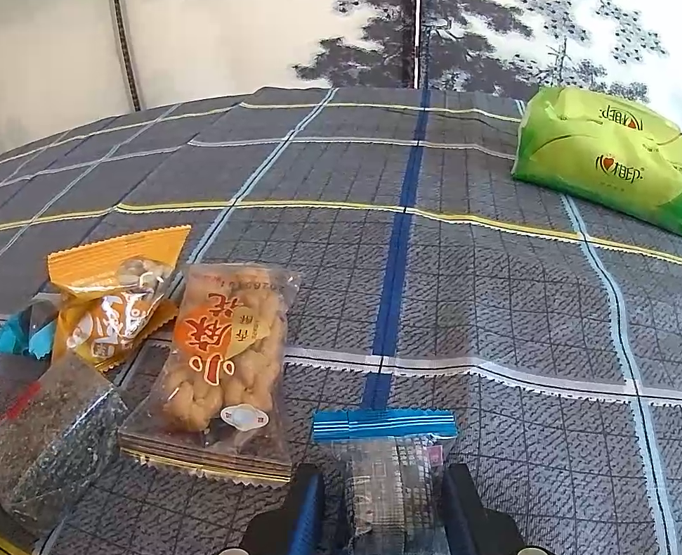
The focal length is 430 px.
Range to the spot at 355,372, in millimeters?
155
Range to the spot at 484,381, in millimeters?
146
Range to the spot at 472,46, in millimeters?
540
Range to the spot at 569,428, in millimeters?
128
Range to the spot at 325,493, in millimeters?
109
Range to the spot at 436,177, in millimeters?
274
